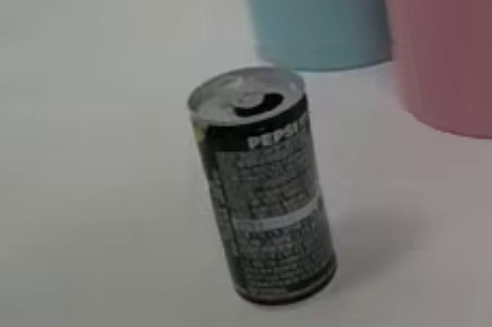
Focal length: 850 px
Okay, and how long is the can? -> 11.3 cm
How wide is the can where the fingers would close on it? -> 4.9 cm
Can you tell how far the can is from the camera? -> 36.6 cm
